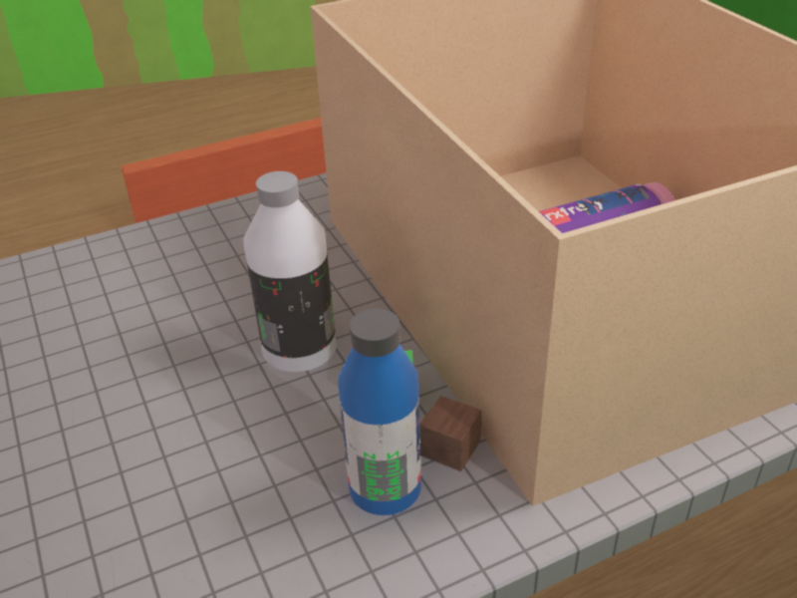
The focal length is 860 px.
Out of the spot at (743, 332) and the spot at (705, 179), the one further from the camera is the spot at (705, 179).
The spot at (592, 418) is at a depth of 555 millimeters.
The range from the camera to the bottle at pixel (289, 277) is 641 millimeters.
The real-world distance between the spot at (399, 493) and the cube at pixel (450, 433) is approximately 56 millimeters.
Comparing the spot at (386, 278) with the cube at pixel (450, 433), the nearer to the camera is the cube at pixel (450, 433).
